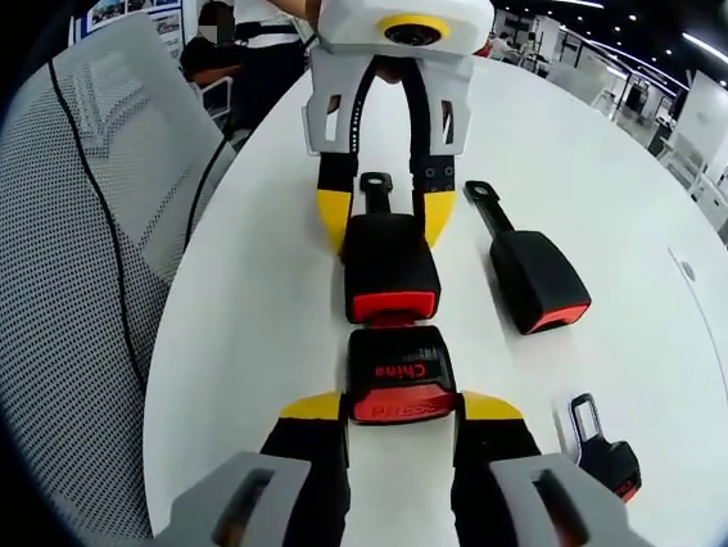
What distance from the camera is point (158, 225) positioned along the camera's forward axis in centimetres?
20.1

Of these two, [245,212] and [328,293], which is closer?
[328,293]

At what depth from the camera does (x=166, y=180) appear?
0.674 feet

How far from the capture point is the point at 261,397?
0.13 metres

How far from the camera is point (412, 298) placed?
0.14 metres

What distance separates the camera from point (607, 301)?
6.54 inches

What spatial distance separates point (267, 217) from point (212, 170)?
125mm

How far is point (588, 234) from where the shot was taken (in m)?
0.22

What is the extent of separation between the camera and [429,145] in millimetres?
149

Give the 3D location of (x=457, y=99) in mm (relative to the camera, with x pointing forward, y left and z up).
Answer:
(134, -54, 107)

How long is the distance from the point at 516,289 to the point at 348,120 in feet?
0.46

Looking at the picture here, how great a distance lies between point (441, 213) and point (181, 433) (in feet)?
0.70

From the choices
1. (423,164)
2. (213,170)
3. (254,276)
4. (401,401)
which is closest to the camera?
(401,401)

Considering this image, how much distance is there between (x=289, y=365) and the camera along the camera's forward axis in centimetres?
14.4

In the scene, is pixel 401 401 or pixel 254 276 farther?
pixel 254 276

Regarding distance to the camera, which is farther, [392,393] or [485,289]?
[485,289]

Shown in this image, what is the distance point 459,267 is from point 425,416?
111 millimetres

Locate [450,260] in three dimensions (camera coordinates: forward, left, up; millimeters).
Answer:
(190, -62, 10)

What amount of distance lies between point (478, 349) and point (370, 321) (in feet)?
0.22

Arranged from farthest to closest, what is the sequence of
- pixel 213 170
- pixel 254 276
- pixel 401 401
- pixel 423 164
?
pixel 213 170, pixel 254 276, pixel 423 164, pixel 401 401

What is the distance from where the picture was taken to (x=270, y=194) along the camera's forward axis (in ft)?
0.79

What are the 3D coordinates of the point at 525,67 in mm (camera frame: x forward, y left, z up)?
(2332, -2011, 2753)

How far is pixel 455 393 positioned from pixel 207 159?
1.071ft
